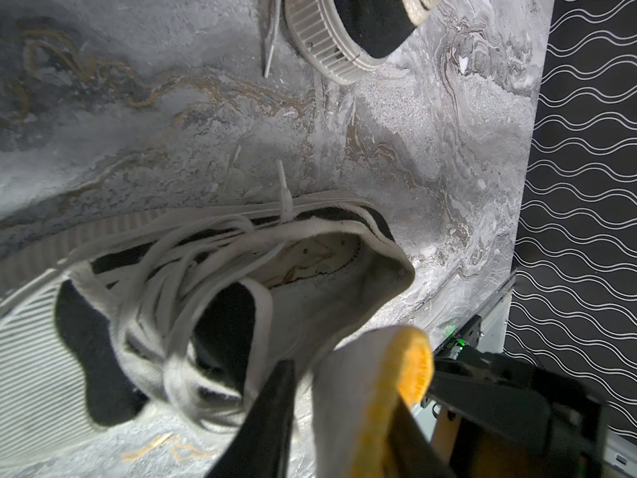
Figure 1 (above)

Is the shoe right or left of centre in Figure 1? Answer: left
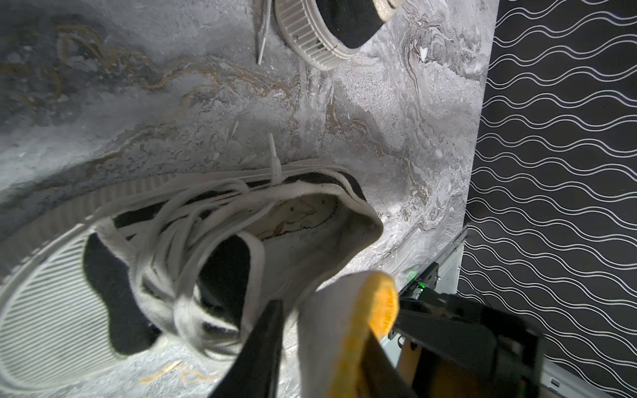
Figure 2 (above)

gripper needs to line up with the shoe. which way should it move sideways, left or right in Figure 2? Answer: left
